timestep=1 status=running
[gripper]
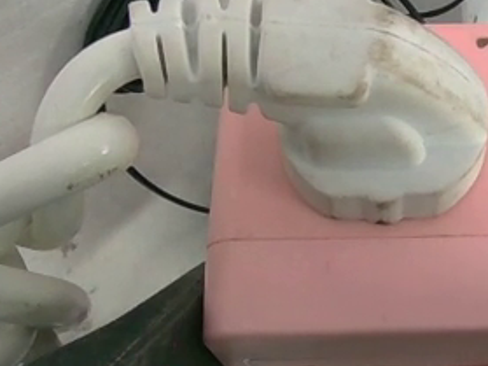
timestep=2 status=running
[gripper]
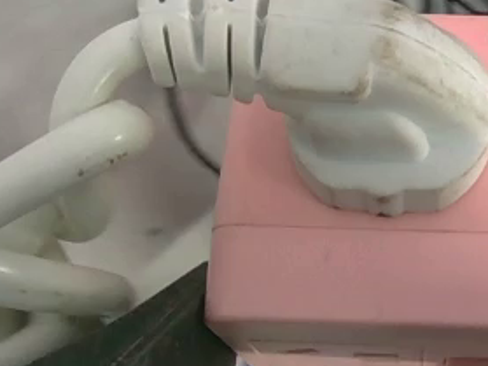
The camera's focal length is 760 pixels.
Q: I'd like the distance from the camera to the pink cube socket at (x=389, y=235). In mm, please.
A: The depth is 119mm.
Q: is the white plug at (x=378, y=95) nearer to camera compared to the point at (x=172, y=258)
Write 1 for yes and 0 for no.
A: 1
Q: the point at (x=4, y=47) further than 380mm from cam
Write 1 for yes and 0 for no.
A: 0
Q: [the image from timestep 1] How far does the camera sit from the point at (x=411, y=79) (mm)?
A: Depth: 103mm.
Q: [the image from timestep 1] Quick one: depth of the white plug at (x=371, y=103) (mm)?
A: That's 105mm.
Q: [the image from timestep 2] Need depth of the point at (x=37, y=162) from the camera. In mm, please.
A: 117mm, roughly.
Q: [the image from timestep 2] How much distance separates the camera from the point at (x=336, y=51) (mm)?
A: I'd say 102mm.
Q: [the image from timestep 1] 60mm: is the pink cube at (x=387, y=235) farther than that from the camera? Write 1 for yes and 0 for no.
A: 1
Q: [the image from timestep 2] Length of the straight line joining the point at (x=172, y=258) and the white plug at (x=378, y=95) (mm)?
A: I'd say 108mm.
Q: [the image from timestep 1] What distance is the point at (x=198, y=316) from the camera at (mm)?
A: 126mm or so.
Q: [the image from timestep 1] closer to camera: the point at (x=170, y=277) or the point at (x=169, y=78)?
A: Going with the point at (x=169, y=78).
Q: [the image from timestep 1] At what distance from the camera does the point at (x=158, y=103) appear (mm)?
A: It's roughly 202mm from the lens.
